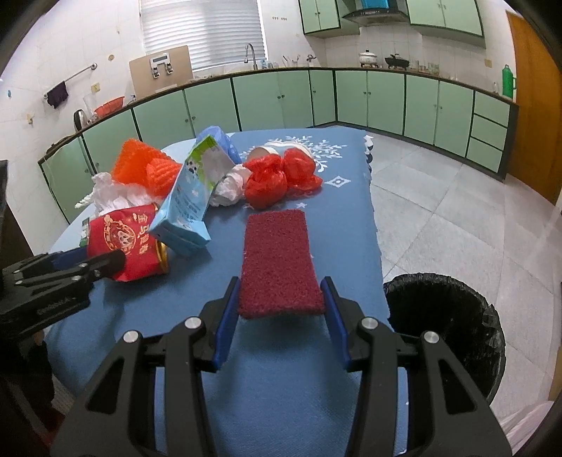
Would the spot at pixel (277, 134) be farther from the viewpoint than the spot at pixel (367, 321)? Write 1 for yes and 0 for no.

1

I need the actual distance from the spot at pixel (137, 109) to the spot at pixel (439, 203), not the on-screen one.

Roughly 215 centimetres.

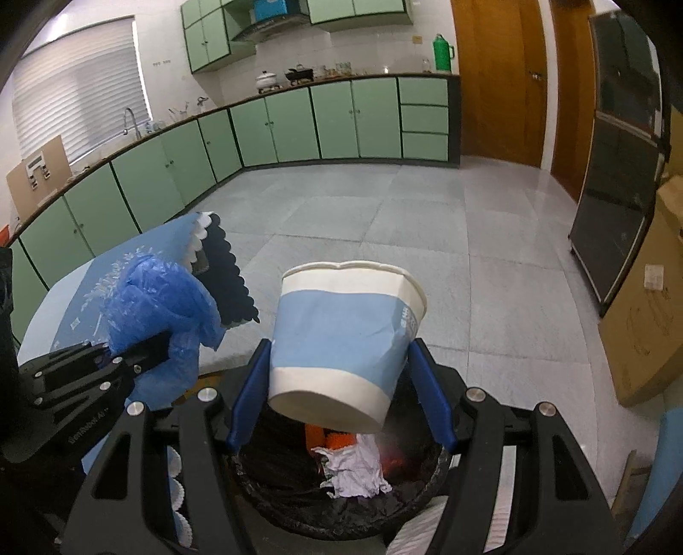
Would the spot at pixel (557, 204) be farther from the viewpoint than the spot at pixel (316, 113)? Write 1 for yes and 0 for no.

0

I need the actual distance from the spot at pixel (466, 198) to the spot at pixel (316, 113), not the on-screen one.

Roughly 139 centimetres.

